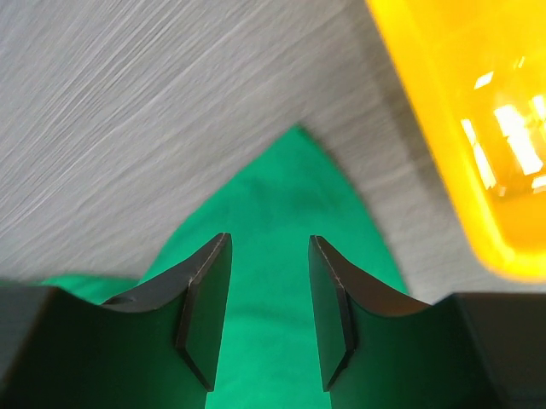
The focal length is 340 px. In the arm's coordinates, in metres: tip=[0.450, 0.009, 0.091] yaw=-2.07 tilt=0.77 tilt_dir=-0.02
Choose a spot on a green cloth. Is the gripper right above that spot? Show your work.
Green cloth: pixel (291, 196)
Where the gripper would land: (317, 210)
Gap right in the picture ≈ -0.018 m
Gap up in the picture ≈ 0.008 m
Picture right, in the arm's axes = (cos(yaw), sin(yaw)) = (cos(-2.07), sin(-2.07)) = (-0.479, -0.878)
Picture up, in the arm's axes = (-sin(yaw), cos(yaw)) = (0.878, -0.479)
Move = gap right × picture right + gap up × picture up = -0.018 × (-0.479, -0.878) + 0.008 × (0.878, -0.479) = (0.016, 0.012) m
New position = tip + move = (0.450, 0.009) + (0.016, 0.012) = (0.466, 0.021) m
Distance to move = √(0.016² + 0.012²) = 0.02000 m
Lined up (within 0.02 m)? 0.02000 ≥ 0.02, so no
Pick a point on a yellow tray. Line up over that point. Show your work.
Yellow tray: pixel (469, 57)
Where the gripper would land: (317, 210)
Gap right in the picture ≈ 0.077 m
Gap up in the picture ≈ 0.086 m
Picture right, in the arm's axes = (cos(yaw), sin(yaw)) = (cos(-2.07), sin(-2.07)) = (-0.479, -0.878)
Picture up, in the arm's axes = (-sin(yaw), cos(yaw)) = (0.878, -0.479)
Move = gap right × picture right + gap up × picture up = 0.077 × (-0.479, -0.878) + 0.086 × (0.878, -0.479) = (0.039, -0.109) m
New position = tip + move = (0.450, 0.009) + (0.039, -0.109) = (0.489, -0.100) m
Distance to move = √(0.039² + (-0.109)²) = 0.116 m
Lined up already (within 0.02 m)? 0.116 ≥ 0.02, so no
